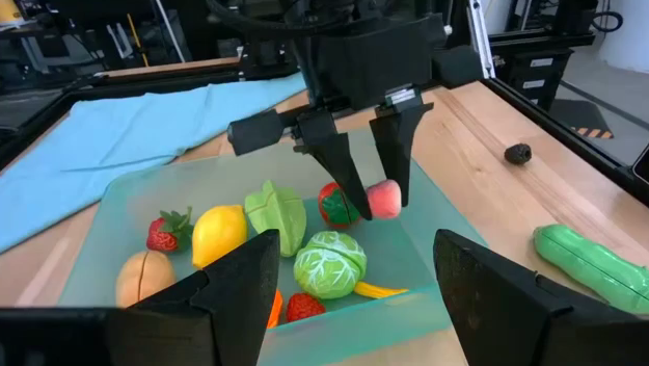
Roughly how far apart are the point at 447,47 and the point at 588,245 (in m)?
0.52

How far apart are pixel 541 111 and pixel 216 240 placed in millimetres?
459

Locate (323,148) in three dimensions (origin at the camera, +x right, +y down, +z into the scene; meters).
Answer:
(-0.001, -0.023, 0.222)

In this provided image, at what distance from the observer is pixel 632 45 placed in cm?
267.6

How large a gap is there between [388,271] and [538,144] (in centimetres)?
27.5

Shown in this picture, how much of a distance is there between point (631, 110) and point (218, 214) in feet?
9.50

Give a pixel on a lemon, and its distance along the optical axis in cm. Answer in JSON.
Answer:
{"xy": [218, 235], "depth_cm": 27.2}

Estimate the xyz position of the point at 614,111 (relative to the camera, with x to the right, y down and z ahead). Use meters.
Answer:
(1.921, -0.472, 2.184)

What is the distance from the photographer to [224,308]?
63 mm

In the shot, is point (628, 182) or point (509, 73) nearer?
point (628, 182)

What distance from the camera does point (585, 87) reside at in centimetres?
250.7

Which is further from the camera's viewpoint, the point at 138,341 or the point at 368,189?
the point at 368,189

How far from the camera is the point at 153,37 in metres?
2.41

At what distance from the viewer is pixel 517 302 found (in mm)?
65

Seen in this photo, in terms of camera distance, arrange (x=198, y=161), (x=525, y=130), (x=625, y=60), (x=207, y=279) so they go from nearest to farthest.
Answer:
(x=207, y=279)
(x=198, y=161)
(x=525, y=130)
(x=625, y=60)

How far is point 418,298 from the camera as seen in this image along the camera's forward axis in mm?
187

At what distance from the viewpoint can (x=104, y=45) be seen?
2.00 meters

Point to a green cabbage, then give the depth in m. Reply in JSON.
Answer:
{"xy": [328, 263], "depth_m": 0.231}

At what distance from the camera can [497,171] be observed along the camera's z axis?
0.37 metres
